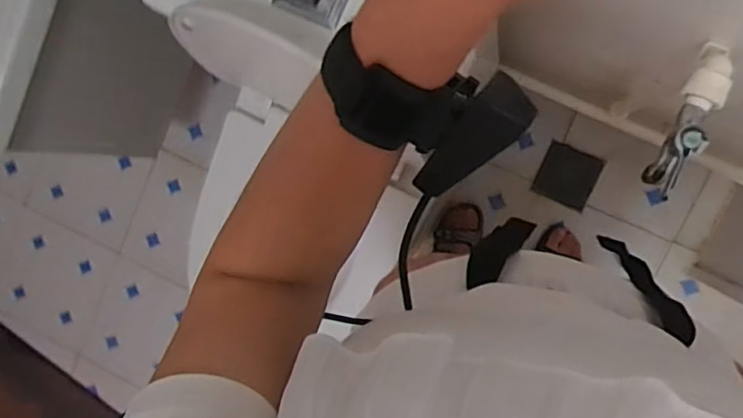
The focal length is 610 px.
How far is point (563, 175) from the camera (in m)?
1.367
